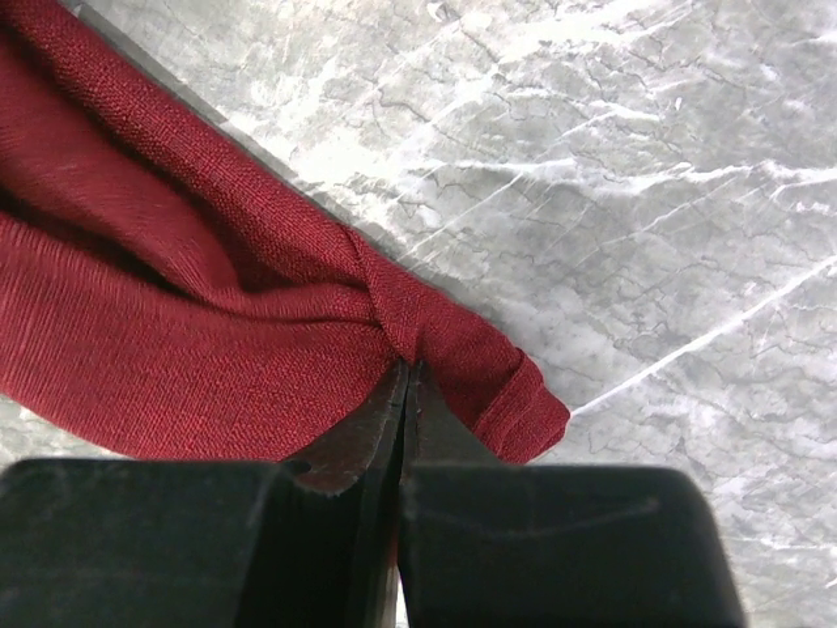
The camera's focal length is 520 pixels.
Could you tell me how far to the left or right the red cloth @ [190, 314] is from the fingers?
6.2 cm to the left
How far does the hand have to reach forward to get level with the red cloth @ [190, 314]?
approximately 1.0 cm
